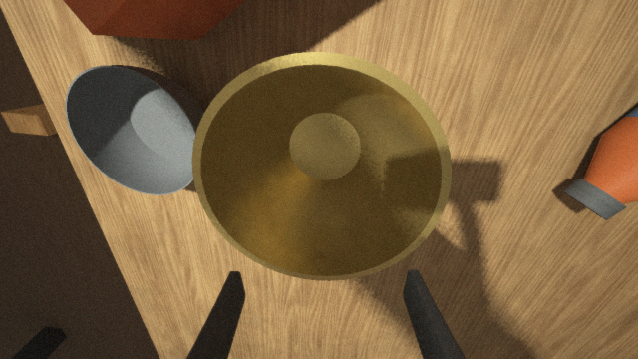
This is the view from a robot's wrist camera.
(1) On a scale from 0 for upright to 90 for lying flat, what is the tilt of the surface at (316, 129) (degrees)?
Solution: 90
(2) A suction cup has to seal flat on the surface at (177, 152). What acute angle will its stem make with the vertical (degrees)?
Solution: 0
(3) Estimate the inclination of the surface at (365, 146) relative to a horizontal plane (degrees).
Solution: 48
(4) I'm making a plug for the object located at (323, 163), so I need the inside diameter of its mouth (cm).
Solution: 13.3
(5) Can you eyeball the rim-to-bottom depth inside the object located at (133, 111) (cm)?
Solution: 3.7
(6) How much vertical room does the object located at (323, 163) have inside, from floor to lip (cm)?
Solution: 7.1
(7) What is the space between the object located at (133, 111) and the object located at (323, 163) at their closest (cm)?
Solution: 2.1
